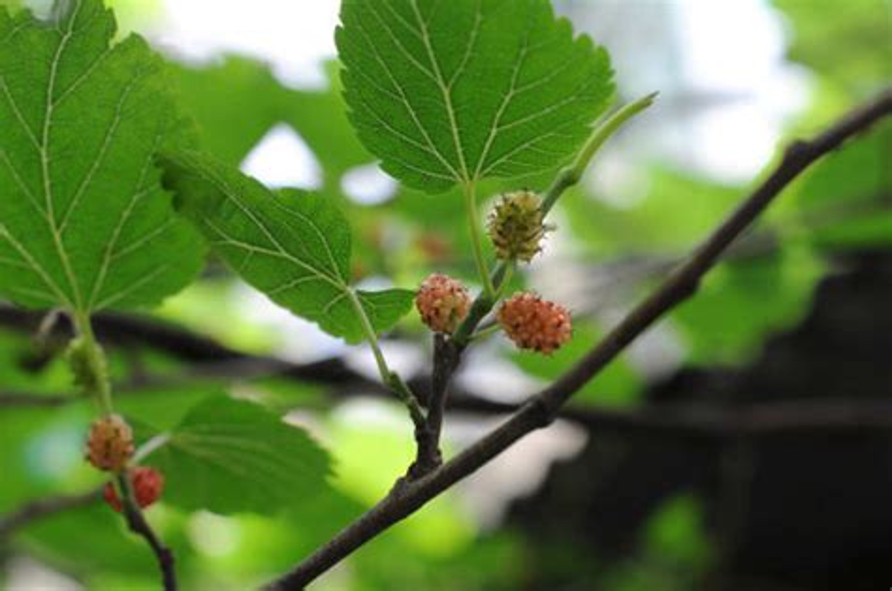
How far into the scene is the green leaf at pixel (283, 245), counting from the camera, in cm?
33.6 cm.
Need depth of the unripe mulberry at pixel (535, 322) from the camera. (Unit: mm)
323 mm.
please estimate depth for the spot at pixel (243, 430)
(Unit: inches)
15.1 in.
